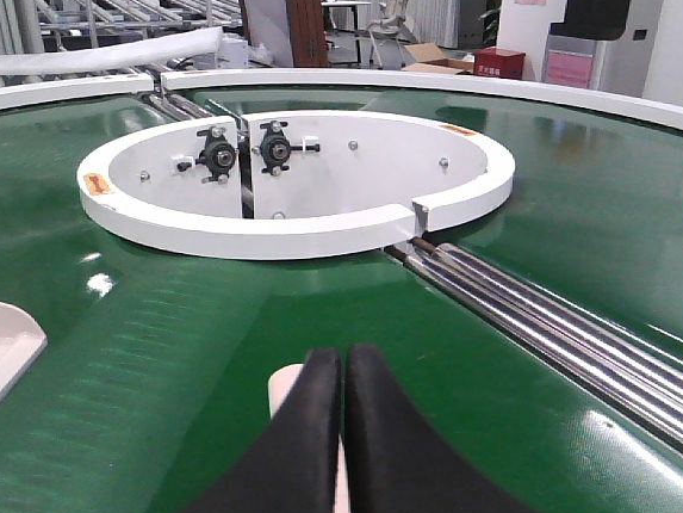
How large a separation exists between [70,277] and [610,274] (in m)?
0.57

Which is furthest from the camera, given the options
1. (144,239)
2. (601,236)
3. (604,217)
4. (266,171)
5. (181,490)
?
(266,171)

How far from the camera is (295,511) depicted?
0.07m

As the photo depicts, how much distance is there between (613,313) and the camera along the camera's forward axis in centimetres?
57.6

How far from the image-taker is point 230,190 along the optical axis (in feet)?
3.68

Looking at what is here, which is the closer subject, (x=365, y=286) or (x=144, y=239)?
(x=365, y=286)

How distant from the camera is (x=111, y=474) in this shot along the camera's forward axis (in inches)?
15.16

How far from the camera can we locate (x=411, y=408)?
8.9 cm

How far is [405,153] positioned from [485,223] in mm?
372

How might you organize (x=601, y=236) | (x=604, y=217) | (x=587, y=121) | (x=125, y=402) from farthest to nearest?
(x=587, y=121)
(x=604, y=217)
(x=601, y=236)
(x=125, y=402)

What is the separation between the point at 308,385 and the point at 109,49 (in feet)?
6.75

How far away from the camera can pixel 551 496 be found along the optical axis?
0.37m

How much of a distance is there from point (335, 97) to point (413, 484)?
5.044 ft

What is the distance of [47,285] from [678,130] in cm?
120.7

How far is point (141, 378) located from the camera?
1.545 ft

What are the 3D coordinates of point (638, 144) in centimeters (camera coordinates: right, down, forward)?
(56.2, -21.2, 112.3)

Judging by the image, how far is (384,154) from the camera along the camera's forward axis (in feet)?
3.71

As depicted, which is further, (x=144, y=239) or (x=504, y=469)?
(x=144, y=239)

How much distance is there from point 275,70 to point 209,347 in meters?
1.33

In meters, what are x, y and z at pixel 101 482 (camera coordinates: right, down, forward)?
(-0.152, 0.143, 0.379)

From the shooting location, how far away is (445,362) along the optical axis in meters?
0.50

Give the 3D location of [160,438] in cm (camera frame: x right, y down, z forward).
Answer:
(-12.6, 12.6, 41.4)
